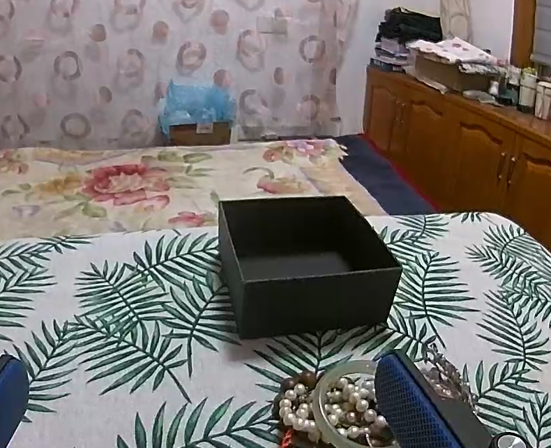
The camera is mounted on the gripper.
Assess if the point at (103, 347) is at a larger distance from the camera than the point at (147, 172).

no

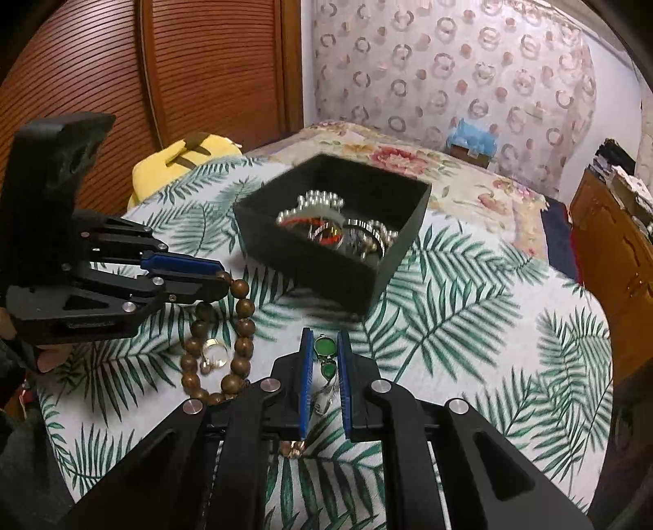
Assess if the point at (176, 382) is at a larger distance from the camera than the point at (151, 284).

yes

